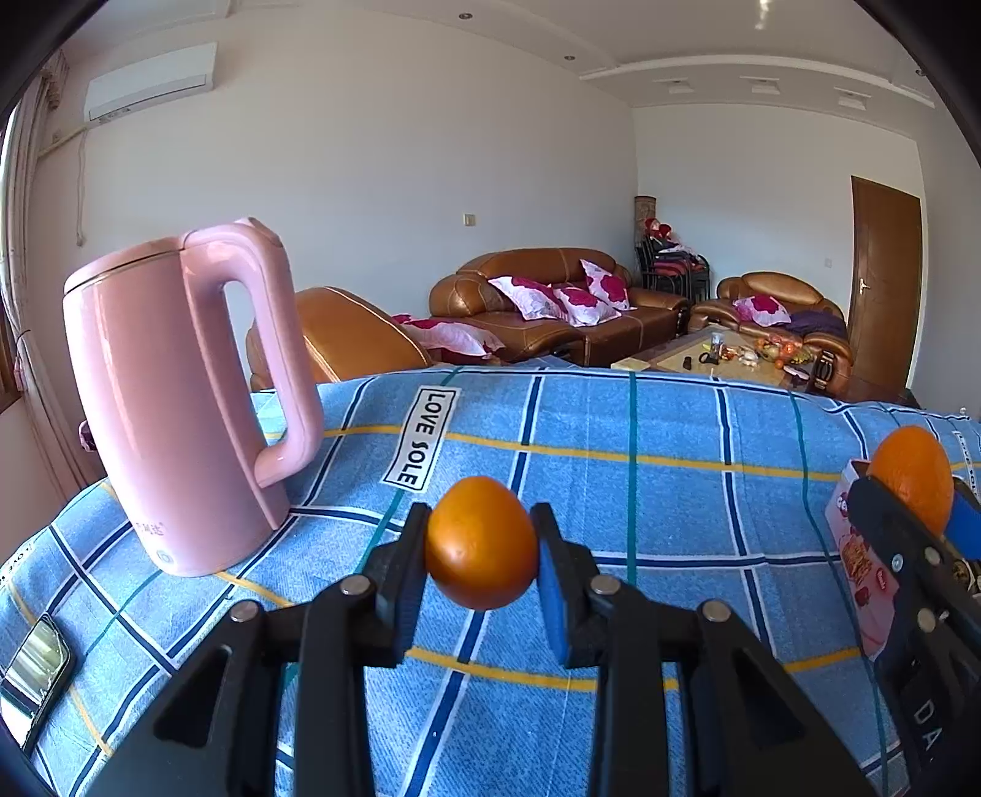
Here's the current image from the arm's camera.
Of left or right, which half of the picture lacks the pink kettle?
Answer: right
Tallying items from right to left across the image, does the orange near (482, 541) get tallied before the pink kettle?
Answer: yes
